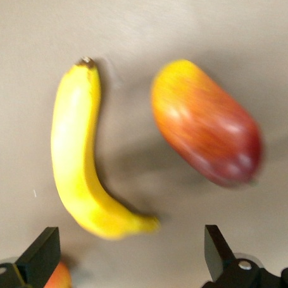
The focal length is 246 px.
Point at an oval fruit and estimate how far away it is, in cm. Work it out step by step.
Pixel: (207, 131)
Endpoints: (155, 78), (256, 174)
Apparent size = sqrt((256 - 155)^2 + (174 - 78)^2) = 139 px
Actual size ≈ 11.2 cm
Distance = focal length * actual size / apparent size = 246 * 11.2 / 139 = 19.8 cm
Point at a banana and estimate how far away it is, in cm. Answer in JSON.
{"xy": [85, 153], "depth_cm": 22.8}
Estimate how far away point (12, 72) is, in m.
0.233
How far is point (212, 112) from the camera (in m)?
0.180
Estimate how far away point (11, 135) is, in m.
0.257
